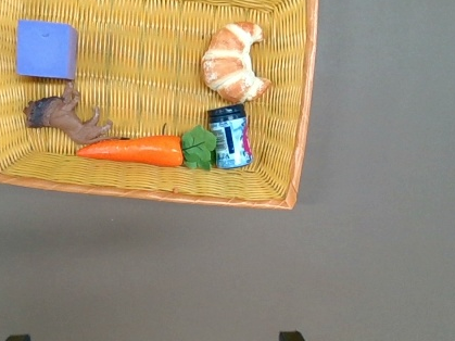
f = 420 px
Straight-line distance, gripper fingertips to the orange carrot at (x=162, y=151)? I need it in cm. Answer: Roughly 39.2 centimeters.
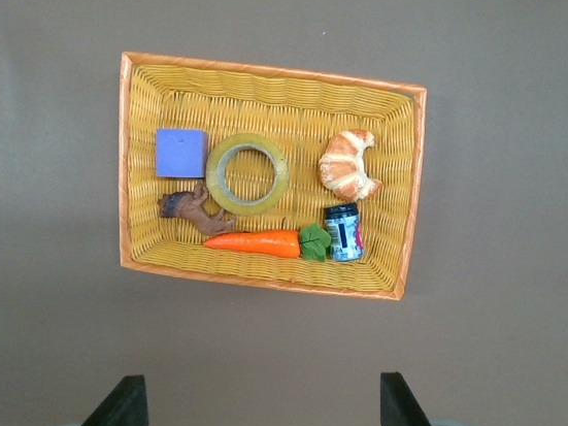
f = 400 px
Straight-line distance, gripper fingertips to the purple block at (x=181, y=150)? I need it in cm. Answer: Roughly 41.4 centimeters.
